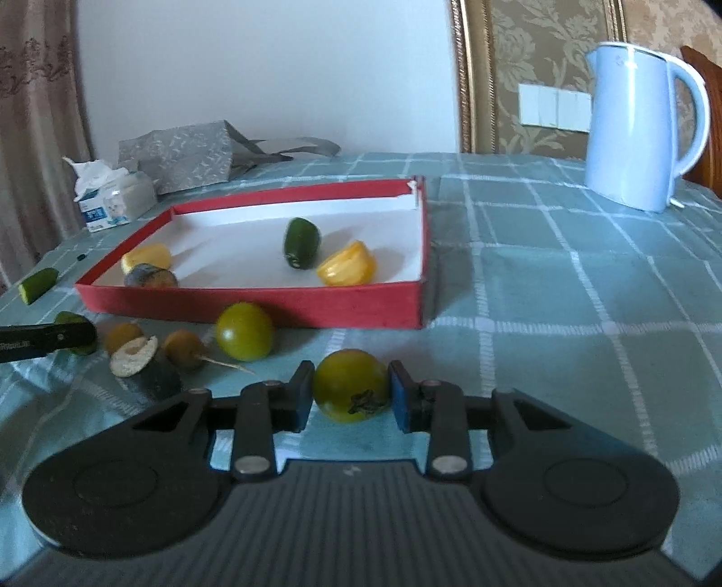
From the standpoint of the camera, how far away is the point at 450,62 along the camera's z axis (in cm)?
61.3

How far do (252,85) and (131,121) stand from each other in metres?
0.48

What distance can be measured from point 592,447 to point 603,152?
0.48 metres

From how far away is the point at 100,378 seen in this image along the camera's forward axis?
0.608ft

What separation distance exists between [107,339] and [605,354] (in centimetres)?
32.4

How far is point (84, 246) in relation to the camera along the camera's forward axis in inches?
17.33

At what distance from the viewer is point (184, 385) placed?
179mm

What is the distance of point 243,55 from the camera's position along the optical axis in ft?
2.26

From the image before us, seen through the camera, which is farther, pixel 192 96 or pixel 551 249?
pixel 192 96

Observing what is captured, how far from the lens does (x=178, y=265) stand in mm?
312

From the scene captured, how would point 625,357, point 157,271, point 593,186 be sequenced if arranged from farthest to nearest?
point 593,186 > point 157,271 > point 625,357

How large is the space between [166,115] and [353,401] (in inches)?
41.48

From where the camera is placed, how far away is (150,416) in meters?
0.07

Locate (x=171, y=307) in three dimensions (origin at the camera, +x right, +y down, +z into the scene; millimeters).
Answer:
(-133, 16, 225)

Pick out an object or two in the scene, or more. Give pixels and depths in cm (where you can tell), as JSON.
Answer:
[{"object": "pale blue kettle", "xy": [641, 126]}, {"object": "green-yellow tomato", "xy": [350, 384], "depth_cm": 12.2}]

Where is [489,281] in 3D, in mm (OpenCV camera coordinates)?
(102, -3, 233)

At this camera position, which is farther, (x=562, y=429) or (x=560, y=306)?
(x=560, y=306)

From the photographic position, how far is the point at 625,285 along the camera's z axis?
0.20 meters
